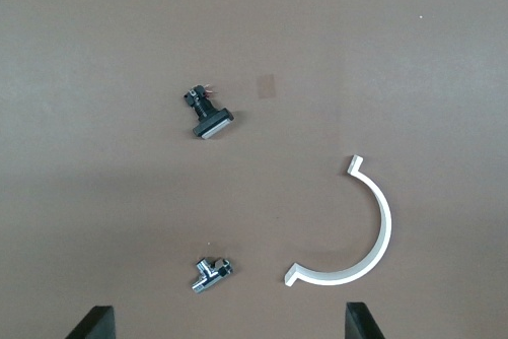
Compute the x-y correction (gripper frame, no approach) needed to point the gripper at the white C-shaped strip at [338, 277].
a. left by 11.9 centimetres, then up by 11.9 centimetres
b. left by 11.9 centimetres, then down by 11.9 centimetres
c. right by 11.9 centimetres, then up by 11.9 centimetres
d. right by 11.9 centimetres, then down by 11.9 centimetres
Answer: d
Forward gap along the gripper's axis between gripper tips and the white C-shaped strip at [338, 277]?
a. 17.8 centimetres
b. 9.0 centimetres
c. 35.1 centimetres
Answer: c
